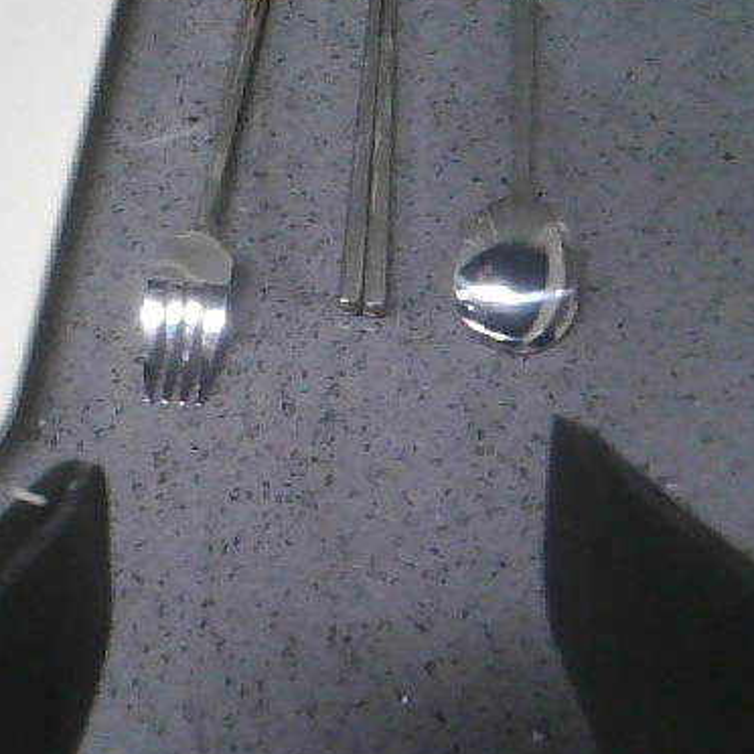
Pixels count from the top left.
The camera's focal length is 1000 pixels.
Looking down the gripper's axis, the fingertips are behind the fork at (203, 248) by 7.3 inches.
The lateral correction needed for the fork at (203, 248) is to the left.
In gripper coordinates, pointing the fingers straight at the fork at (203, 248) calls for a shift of 1.5 inches left and 1.3 inches down.
